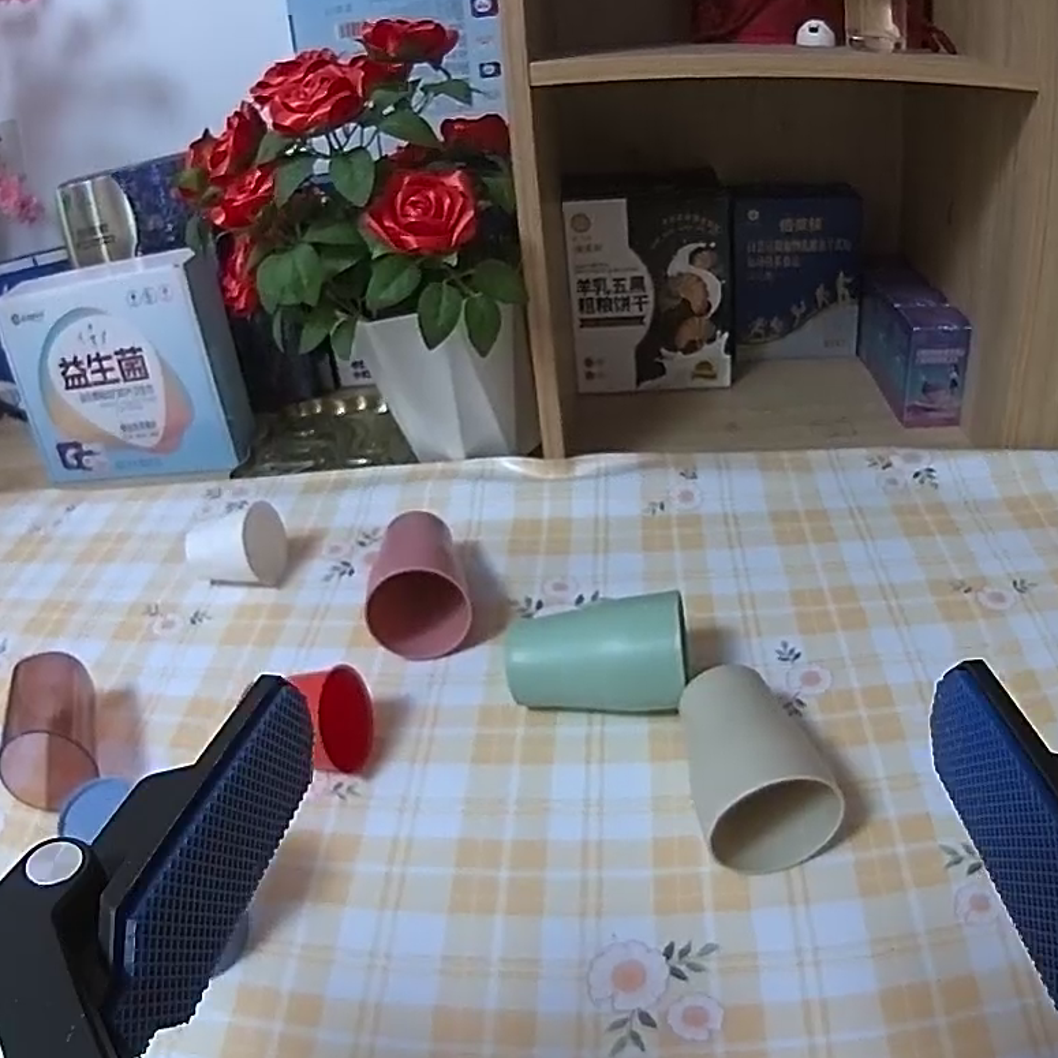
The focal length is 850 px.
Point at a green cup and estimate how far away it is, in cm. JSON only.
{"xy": [616, 655], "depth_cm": 48.4}
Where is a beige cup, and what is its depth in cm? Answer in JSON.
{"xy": [761, 780], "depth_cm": 37.8}
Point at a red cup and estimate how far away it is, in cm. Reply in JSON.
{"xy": [419, 613], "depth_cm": 59.2}
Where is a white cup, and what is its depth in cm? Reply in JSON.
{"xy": [245, 545], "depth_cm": 61.0}
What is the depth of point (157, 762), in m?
0.477
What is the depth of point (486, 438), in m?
0.777
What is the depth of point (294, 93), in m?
0.548
